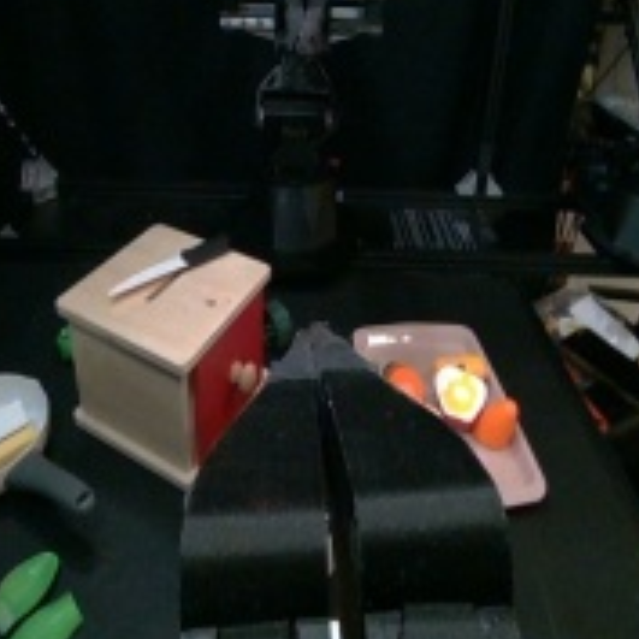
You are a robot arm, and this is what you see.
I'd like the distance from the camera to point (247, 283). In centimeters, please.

About 57.5 cm from the camera.

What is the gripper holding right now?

Nothing

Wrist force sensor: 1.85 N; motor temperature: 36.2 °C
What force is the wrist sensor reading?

The wrist force sensor reads 1.85 N.

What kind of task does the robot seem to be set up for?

Handling toy food and kitchen items

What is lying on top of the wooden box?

It is a knife with a black handle and a pale blade.

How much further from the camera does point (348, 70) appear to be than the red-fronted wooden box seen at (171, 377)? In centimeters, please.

Roughly 46.2 cm.

